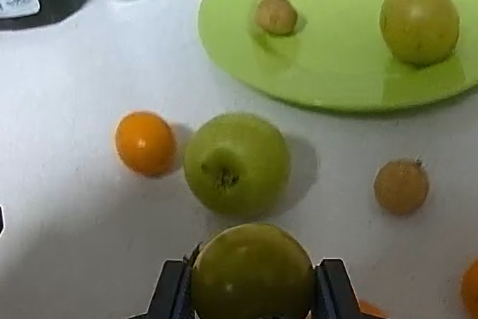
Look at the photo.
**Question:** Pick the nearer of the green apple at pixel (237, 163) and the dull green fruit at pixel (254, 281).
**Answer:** Pretty sure it's the dull green fruit.

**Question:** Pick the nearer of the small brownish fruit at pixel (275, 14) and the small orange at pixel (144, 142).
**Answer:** Pretty sure it's the small orange.

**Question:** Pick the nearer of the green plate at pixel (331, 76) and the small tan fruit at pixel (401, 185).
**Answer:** Pretty sure it's the small tan fruit.

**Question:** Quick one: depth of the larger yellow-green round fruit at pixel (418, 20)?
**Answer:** 29.0 cm.

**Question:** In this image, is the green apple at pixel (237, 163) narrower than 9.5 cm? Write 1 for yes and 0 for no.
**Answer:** 1

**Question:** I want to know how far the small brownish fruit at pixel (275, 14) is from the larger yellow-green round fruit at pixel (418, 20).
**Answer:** Estimated: 9.7 cm.

